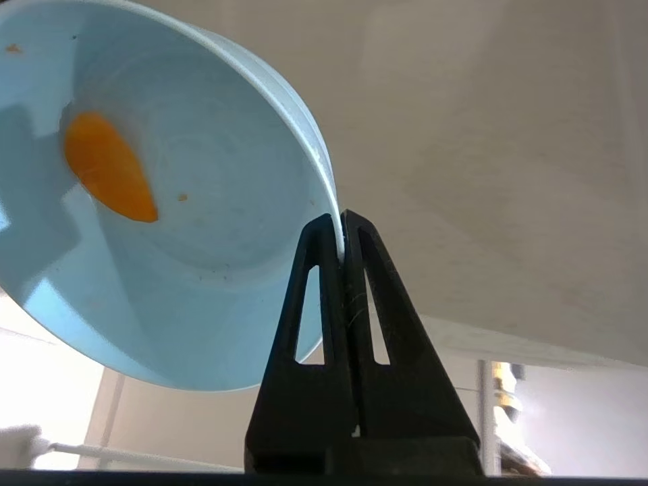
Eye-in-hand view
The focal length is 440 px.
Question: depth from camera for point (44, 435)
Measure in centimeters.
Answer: 103.2 centimetres.

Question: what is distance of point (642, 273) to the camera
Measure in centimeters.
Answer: 38.3 centimetres.

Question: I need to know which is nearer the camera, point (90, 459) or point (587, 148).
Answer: Point (587, 148).

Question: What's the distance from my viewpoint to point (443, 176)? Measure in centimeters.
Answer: 41.8 centimetres.

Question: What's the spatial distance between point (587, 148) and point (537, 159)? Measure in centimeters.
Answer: 5.4 centimetres.

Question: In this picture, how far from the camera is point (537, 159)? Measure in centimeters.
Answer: 43.0 centimetres.

